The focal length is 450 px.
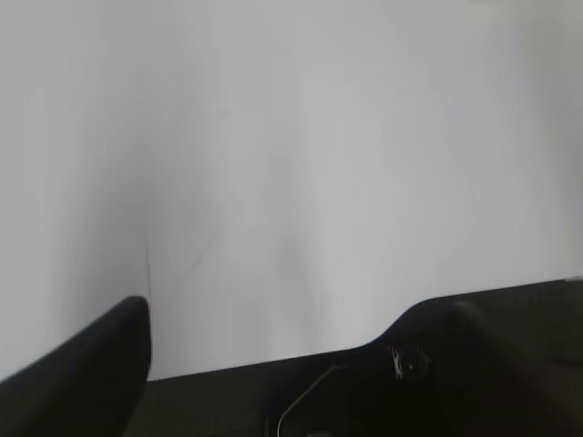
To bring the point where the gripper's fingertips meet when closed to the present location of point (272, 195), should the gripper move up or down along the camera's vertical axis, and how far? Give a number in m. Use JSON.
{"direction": "up", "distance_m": 0.038}

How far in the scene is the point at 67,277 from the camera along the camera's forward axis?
0.304 m

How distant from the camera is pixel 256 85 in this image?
35.6 centimetres

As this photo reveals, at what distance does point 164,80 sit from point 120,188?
0.303 ft

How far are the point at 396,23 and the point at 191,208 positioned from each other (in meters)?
0.232

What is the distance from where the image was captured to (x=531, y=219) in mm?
338

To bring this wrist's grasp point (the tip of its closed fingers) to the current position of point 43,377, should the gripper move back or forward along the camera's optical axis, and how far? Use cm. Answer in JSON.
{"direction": "back", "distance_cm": 4.1}

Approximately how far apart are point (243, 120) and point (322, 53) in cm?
8.9

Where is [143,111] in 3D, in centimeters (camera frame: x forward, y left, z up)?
(34.3, 11.3, 7.0)

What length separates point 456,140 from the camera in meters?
0.354

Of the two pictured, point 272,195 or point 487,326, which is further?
point 272,195

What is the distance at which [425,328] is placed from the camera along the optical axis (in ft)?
1.017

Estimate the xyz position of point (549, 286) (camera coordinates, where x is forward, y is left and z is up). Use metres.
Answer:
(0.325, -0.185, -0.059)

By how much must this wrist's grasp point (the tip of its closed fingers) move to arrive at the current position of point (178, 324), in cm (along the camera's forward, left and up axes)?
(17.9, 7.8, -4.9)

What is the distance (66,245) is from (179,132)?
113 mm

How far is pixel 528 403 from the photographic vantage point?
0.264 feet

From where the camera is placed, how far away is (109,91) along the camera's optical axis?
1.134ft

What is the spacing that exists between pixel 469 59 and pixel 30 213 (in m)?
0.358

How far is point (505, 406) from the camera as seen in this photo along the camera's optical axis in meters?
0.089

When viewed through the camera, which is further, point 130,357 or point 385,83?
point 385,83

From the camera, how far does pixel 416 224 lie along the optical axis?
332 mm

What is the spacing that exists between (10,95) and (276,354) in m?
0.274

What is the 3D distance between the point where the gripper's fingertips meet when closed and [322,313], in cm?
19.4

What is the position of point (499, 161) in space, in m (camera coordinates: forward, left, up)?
(0.351, -0.162, 0.033)

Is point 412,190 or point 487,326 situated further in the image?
point 412,190
